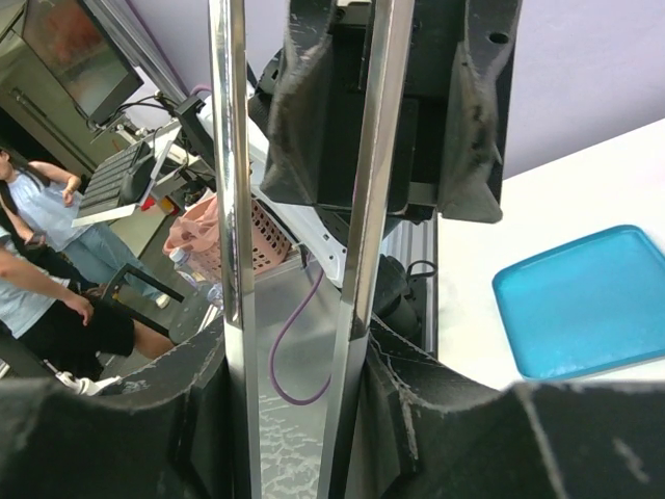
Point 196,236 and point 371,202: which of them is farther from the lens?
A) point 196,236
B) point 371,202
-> A)
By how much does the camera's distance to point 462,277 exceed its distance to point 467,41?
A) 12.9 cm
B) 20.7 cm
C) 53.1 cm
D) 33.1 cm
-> C)
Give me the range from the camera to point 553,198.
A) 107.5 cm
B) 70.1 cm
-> B)
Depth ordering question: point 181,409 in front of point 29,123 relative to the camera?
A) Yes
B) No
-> A)
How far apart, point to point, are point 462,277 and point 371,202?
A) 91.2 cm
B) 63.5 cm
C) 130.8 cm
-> B)
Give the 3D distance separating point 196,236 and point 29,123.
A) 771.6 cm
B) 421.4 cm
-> B)
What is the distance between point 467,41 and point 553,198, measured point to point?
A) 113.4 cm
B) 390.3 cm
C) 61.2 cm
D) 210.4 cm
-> C)
